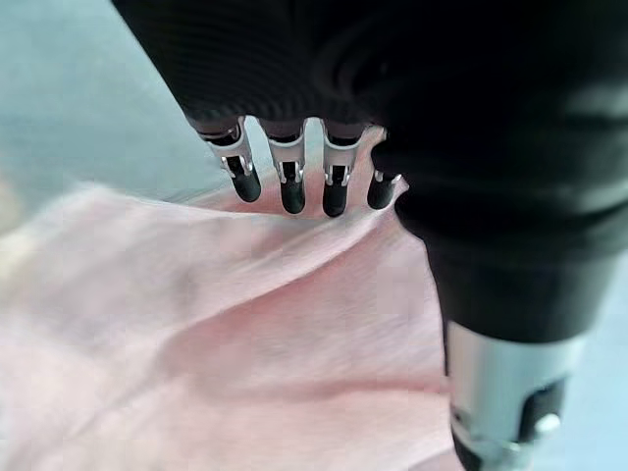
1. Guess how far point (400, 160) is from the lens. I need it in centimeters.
about 6.3 cm
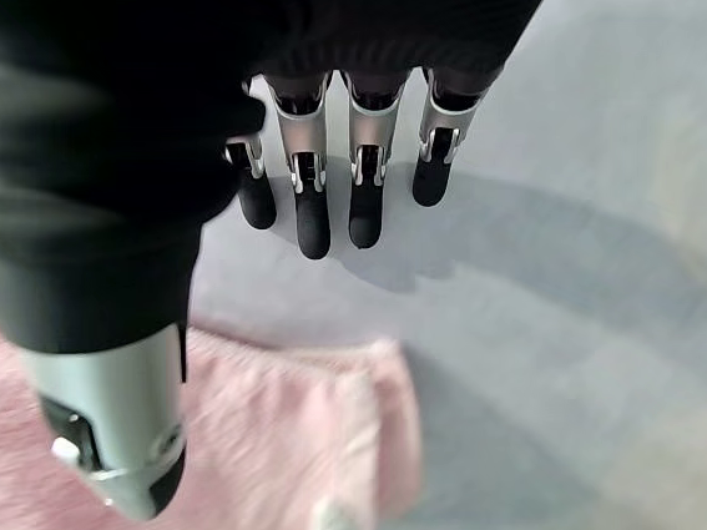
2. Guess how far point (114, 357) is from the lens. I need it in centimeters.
about 5.8 cm
